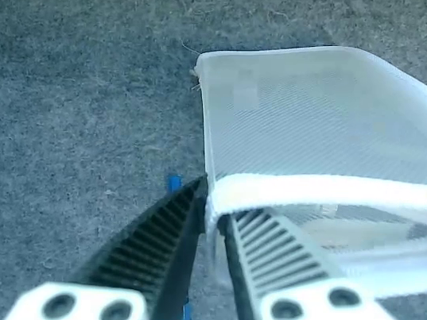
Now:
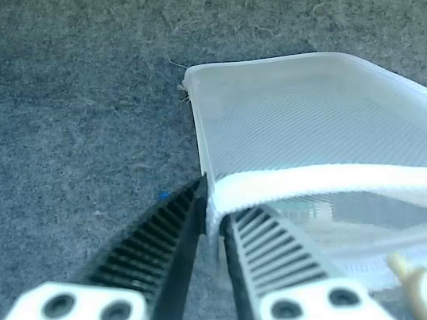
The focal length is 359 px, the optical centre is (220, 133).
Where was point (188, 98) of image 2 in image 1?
[198, 86]
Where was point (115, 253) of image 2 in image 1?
on the gripper
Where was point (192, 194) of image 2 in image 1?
on the gripper
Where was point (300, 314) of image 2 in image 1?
on the gripper
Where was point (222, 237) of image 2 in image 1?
on the gripper
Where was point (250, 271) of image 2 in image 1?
on the gripper
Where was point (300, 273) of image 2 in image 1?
on the gripper
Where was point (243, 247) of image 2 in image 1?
on the gripper
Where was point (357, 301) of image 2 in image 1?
on the gripper
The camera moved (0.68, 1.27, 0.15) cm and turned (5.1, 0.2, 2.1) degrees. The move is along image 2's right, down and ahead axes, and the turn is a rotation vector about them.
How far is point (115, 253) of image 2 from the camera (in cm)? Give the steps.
Match in image 1: it moves with the camera, so can't triangulate
Depth ~ 9.2 cm
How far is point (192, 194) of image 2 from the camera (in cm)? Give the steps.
Match in image 1: it moves with the camera, so can't triangulate
Depth ~ 12.3 cm
